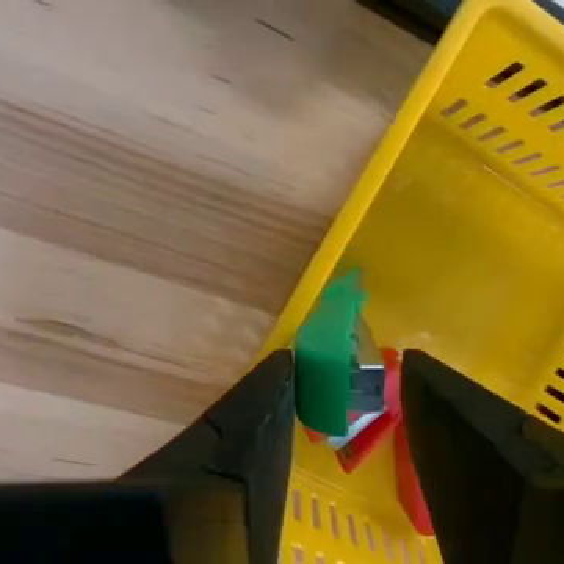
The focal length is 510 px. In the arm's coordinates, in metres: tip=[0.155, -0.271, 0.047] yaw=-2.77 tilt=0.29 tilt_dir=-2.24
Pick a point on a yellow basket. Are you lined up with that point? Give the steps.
Yellow basket: at (547, 234)
Spot straight below the gripper: (357, 370)
Gap right in the image ≈ 0.094 m
Gap up in the image ≈ 0.020 m
Image right, in the arm's axes = (cos(yaw), sin(yaw)) = (cos(-2.77), sin(-2.77)) = (-0.932, -0.363)
Image up, in the arm's axes = (-sin(yaw), cos(yaw)) = (0.363, -0.932)
Move = gap right · image right + gap up · image up = 0.094 · (-0.932, -0.363) + 0.020 · (0.363, -0.932) = (-0.080, -0.053) m
Goal = tip + move = (0.155, -0.271) + (-0.080, -0.053) = (0.075, -0.324) m
Length of the move = √((-0.080)² + (-0.053)²) = 0.096 m
Lined up (within 0.02 m)? 0.096 ≥ 0.02, so no
